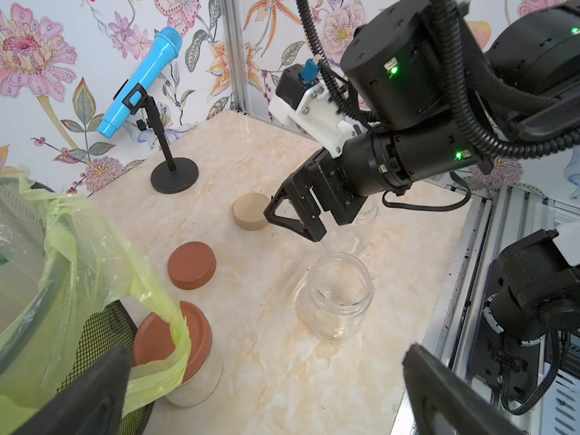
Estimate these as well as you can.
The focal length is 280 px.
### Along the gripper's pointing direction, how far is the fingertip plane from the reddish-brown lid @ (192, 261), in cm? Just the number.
33.2

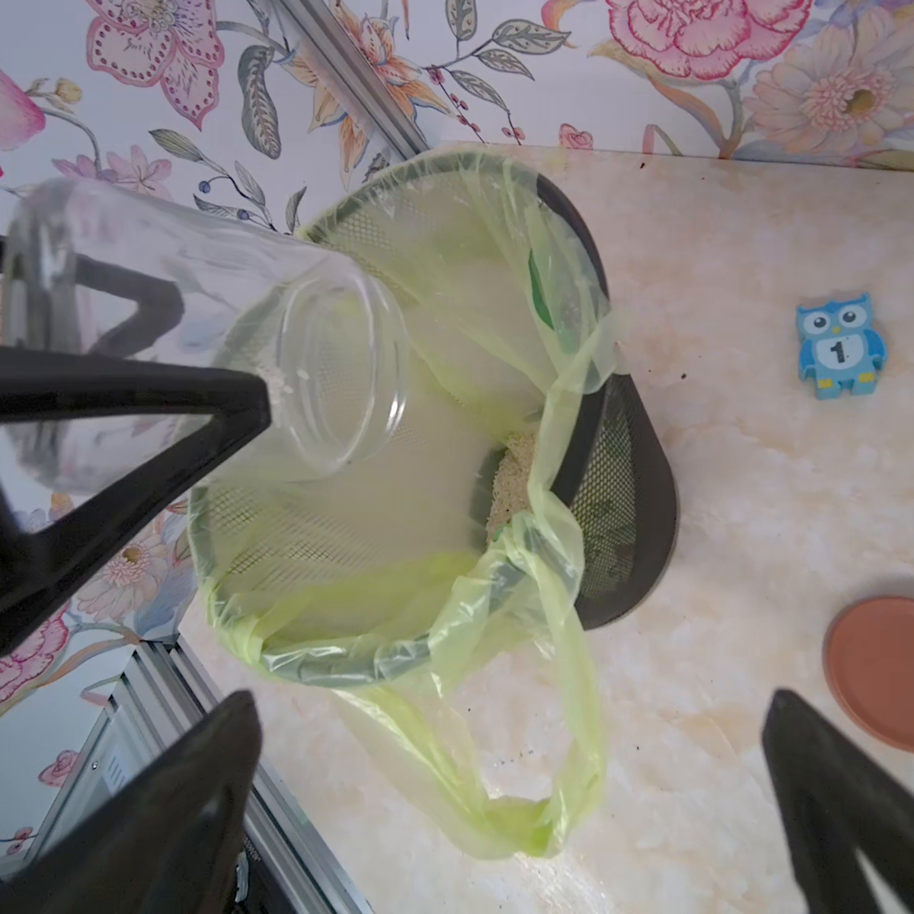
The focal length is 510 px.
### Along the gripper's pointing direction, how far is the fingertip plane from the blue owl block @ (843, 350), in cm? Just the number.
30.0

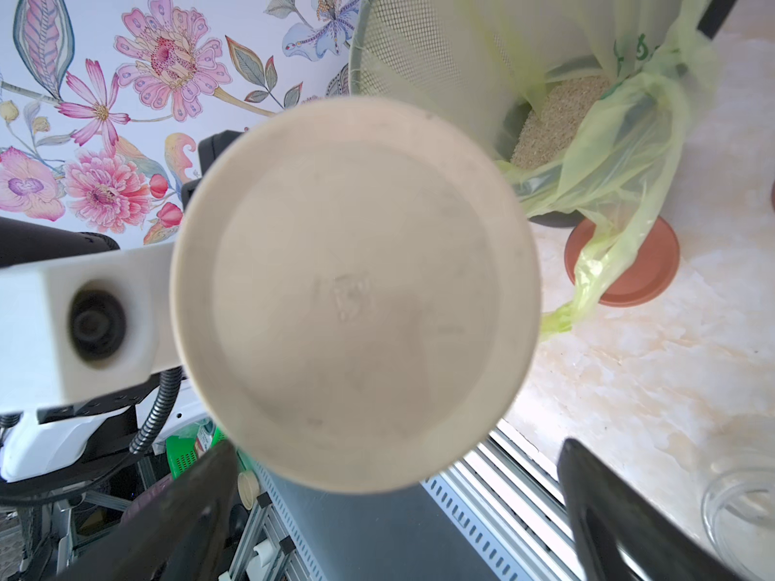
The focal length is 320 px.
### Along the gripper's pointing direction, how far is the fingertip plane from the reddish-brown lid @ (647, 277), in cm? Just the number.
17.7

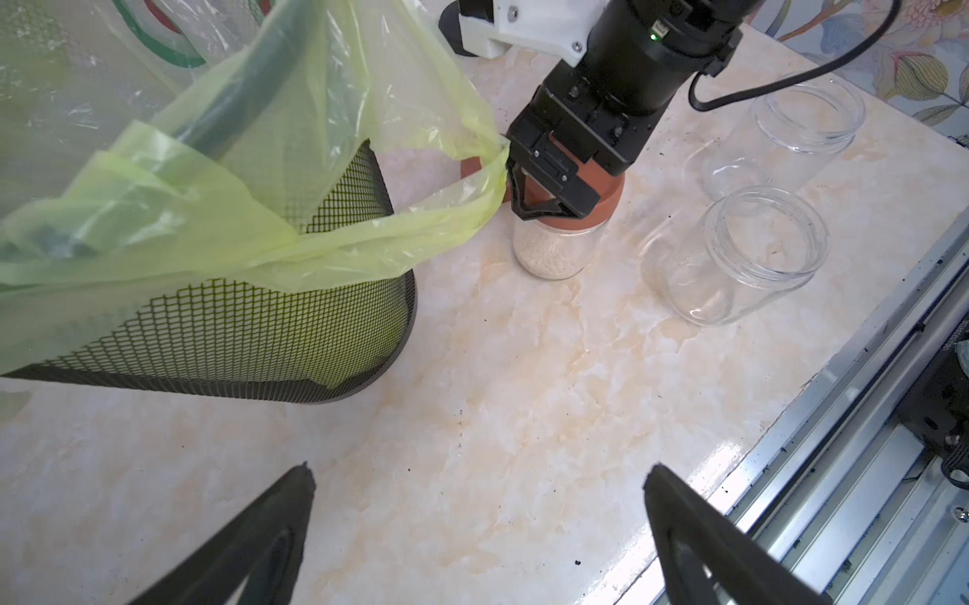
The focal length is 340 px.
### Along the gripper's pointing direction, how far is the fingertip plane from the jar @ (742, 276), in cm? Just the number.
17.2

